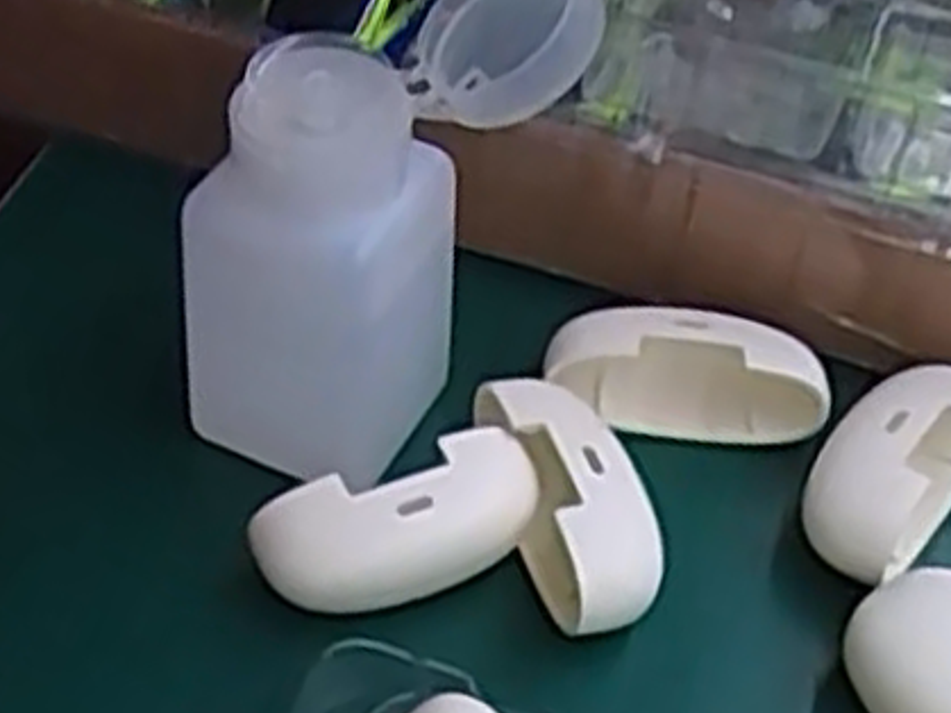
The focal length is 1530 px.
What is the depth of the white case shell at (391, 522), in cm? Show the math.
Edges: (263, 576), (538, 482)
True span ≈ 6.7 cm
Span in the image = √((538 − 263)² + (576 − 482)²) = 291 px
Depth = focal length × true span ÷ span in the image = 1530 × 6.7 ÷ 291 = 35.2 cm
